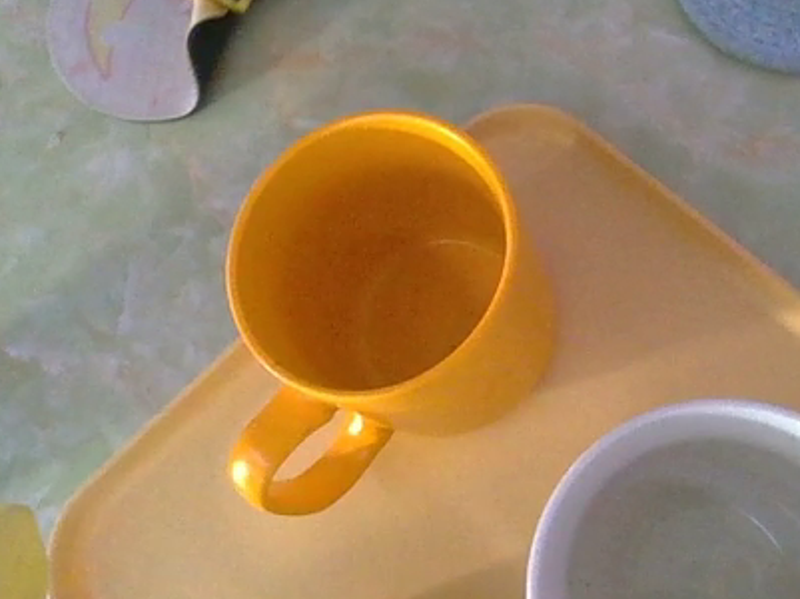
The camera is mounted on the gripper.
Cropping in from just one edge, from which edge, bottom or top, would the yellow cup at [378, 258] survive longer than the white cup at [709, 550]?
Bottom

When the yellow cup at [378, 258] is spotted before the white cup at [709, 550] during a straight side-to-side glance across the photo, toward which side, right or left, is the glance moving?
Right

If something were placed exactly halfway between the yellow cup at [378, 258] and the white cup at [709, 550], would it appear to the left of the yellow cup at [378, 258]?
No

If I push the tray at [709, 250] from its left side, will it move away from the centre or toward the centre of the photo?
Away from the centre

